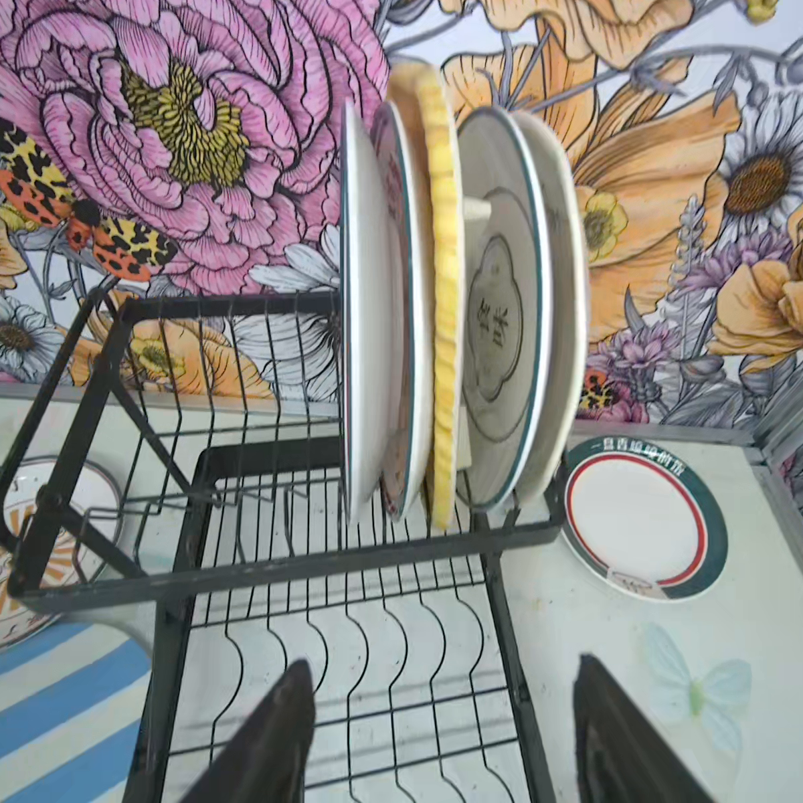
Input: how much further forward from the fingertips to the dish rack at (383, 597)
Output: roughly 263 mm
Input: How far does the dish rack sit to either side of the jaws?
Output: left: 56 mm
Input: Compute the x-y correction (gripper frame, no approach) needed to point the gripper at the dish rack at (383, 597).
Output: left: 56 mm; down: 253 mm
